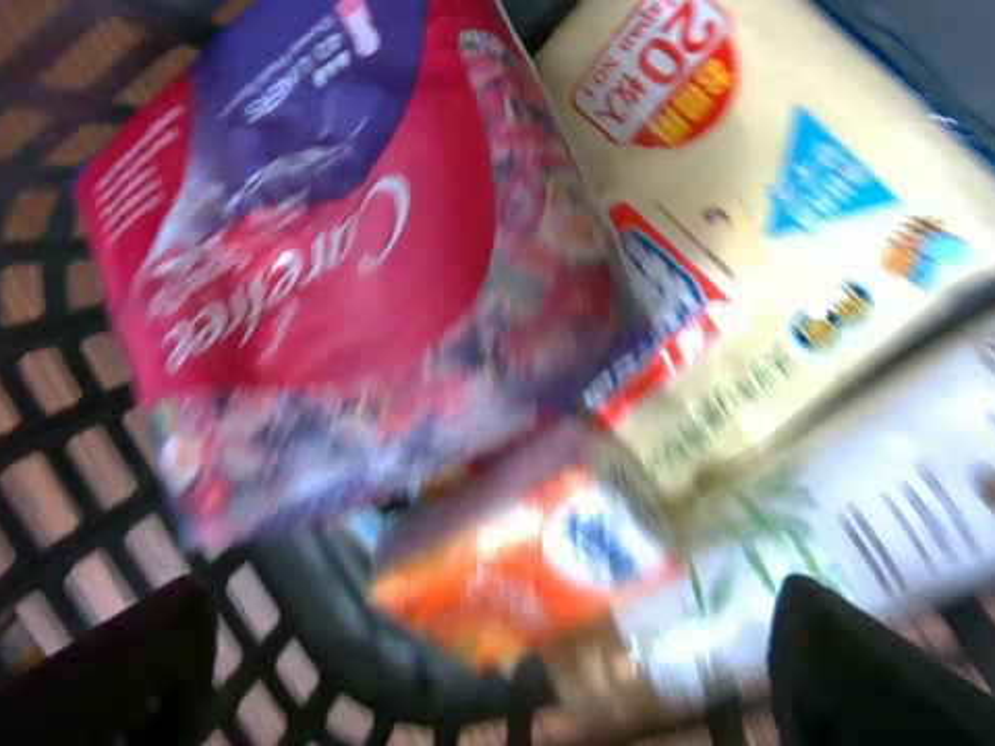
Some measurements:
Starting at the middle of the photo, does the path to the Pantene tube at [962, 477] head towards or away from the left border?
Answer: away from
If the glossy packet at [355, 245] and the Pantene tube at [962, 477] swapped places, on which side of the Pantene tube at [962, 477] would the glossy packet at [355, 245] then be in the image, right or left?
Answer: right
If the picture loses rows of pixels from its bottom, does the glossy packet at [355, 245] outlast the Pantene tube at [962, 477]?
Answer: yes
